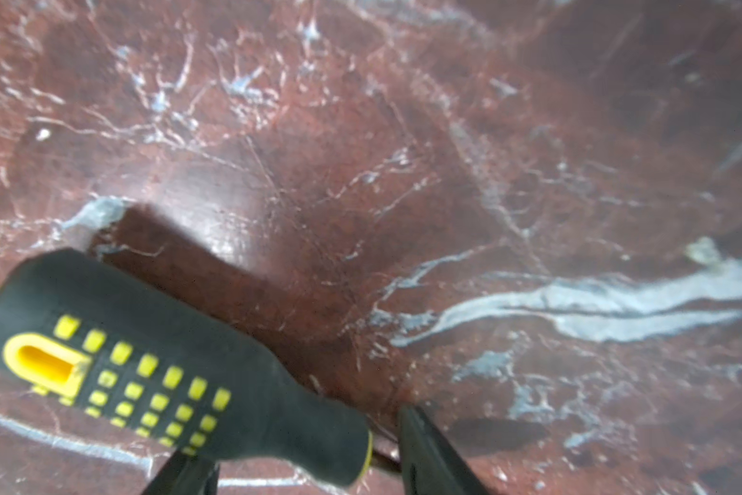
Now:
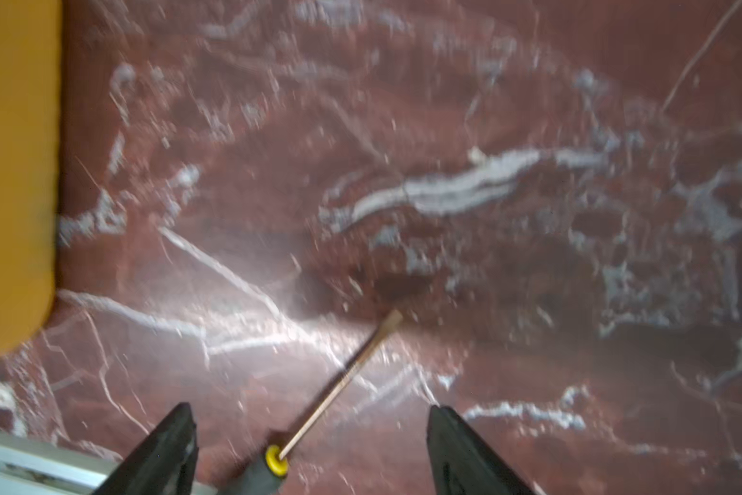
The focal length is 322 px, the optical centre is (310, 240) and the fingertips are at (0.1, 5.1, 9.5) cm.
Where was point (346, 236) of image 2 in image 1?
[416, 356]
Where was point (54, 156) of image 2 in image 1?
out of view
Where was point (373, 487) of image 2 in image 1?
out of view
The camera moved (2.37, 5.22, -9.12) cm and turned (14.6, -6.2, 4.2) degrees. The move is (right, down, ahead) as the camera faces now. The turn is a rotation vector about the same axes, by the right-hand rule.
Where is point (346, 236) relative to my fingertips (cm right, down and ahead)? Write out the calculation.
Same point in image 1: (416, 356)
Lens distortion: small
Without the rotation = (416, 356) rotated by (-14.6, 6.2, -4.2) degrees = (488, 458)
Parallax in y = 458 - 236 = 222 px
Pixels from centre = 458 - 240 = 218 px
Depth = (focal length · move down - pixels from centre · move ahead) / parallax = (322 · 5.22 - 218 · (-9.12)) / 222 = (1680.84 - (-1988.16)) / 222 = 3669 / 222 = 16.5 cm
Right of the camera = (x - centre x) · depth / focal length = (346 - 310) · 16.5 / 322 = 1.8 cm
Down from the camera = (y - centre y) · depth / focal length = (236 - 240) · 16.5 / 322 = -0.2 cm
Offset = (right, down, depth) - fingertips = (1.8, -0.2, 16.5) - (0.1, 5.1, 9.5) = (1.7, -5.3, 7.0) cm
Between the fingers? no
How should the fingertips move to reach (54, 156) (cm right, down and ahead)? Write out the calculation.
Same point in image 1: out of view, so can't triangulate
Estimated depth ≈ 18.0 cm
Right of the camera ≈ -14.3 cm
Down from the camera ≈ -4.4 cm
Offset = (right, down, depth) - fingertips = (-14.3, -4.4, 18.0) - (0.1, 5.1, 9.5) = (-14.4, -9.5, 8.5) cm
Between the fingers? no
